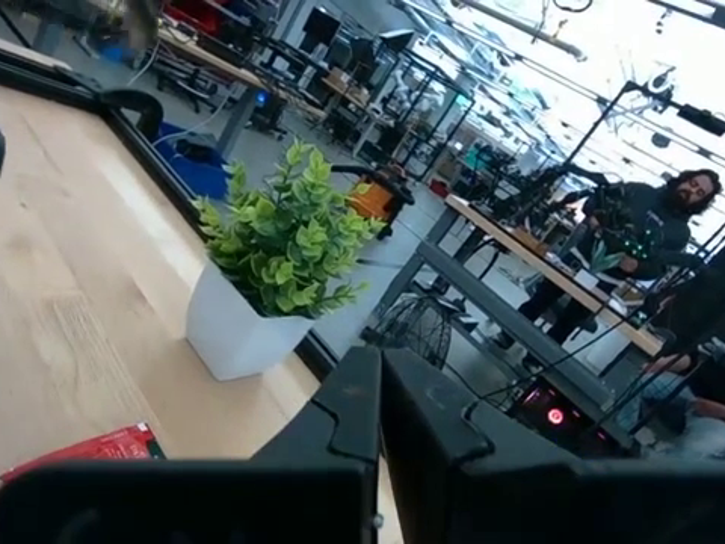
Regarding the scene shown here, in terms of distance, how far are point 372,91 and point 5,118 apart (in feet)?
14.558

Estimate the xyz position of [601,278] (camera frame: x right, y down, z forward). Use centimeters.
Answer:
(112.2, 3.2, 234.2)

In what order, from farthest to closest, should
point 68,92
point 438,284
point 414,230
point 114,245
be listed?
point 414,230, point 438,284, point 68,92, point 114,245

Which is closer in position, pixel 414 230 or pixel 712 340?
pixel 712 340

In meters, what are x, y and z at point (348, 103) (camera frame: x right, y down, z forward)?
(-0.145, -1.600, 4.593)

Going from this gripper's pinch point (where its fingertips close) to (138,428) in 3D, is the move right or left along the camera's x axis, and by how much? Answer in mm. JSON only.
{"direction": "left", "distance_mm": 131}

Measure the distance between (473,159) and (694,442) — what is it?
291.0cm

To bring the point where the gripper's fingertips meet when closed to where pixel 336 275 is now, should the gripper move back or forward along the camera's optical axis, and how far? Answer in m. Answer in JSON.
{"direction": "forward", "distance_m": 0.222}

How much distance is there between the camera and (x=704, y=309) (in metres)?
2.353

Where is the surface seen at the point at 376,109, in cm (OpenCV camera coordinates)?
(12.8, -154.6, 462.2)

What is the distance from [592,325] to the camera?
2389 mm

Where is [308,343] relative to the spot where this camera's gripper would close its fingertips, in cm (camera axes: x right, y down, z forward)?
(-5.1, 4.4, 31.0)

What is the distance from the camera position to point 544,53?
164.93 inches

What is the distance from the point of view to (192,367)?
1.097ft

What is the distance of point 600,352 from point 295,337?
2.425m

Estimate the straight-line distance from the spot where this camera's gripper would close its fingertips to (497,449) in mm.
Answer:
51

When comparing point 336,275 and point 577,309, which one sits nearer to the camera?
point 336,275

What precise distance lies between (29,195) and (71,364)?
7.57 inches

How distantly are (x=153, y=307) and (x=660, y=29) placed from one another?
13.636 feet

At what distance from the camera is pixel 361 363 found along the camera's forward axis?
9.0cm

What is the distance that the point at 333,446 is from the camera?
6.0 cm

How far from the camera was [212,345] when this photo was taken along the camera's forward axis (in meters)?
0.332

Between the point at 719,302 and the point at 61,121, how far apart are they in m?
2.688

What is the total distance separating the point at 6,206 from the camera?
0.356 m

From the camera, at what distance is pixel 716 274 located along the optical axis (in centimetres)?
236.7

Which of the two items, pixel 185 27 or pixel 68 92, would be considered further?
pixel 185 27

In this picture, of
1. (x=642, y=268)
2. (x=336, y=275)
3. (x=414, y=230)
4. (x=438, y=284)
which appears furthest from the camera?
(x=414, y=230)
